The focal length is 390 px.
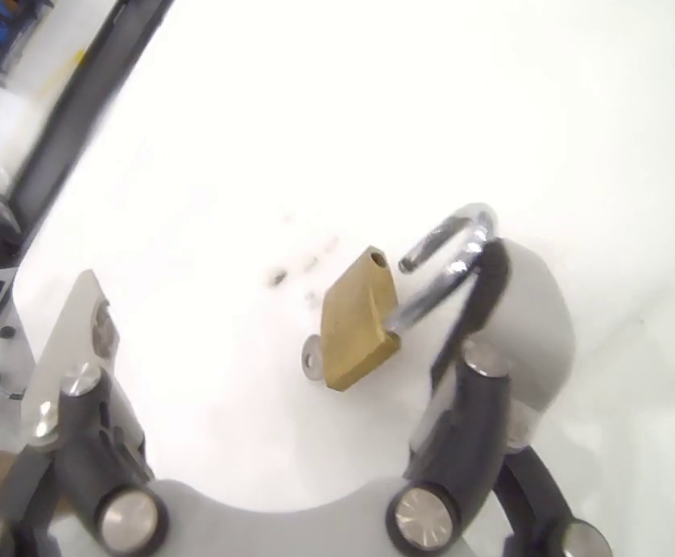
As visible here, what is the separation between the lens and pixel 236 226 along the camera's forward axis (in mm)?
208

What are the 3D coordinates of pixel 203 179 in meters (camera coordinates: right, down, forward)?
(-0.086, -0.063, 0.236)

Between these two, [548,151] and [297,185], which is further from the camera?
[297,185]

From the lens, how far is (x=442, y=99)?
0.172 metres

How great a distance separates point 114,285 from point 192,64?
7.51 inches

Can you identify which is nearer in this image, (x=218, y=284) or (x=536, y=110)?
(x=536, y=110)

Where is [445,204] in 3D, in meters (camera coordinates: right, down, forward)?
(0.042, -0.029, 0.157)

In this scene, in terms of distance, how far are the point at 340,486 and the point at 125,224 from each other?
231 mm

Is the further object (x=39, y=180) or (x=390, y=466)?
(x=39, y=180)

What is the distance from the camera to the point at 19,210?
0.921 meters

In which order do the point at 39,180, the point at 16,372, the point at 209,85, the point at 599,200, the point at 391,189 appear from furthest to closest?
the point at 16,372 → the point at 39,180 → the point at 209,85 → the point at 391,189 → the point at 599,200

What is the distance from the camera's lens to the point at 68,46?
96.04 inches

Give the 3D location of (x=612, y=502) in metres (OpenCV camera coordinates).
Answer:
(0.074, 0.060, 0.111)

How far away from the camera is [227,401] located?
0.177 metres

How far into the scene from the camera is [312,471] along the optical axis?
15.0 centimetres

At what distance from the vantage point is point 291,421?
0.522 ft

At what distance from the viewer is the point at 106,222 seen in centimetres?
28.3

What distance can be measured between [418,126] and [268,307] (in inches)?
4.20

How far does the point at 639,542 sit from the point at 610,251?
0.080m

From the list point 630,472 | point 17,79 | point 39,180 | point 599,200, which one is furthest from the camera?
point 17,79

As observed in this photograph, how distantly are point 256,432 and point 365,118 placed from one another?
15.4 cm

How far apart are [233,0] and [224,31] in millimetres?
36

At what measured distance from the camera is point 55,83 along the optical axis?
7.775ft
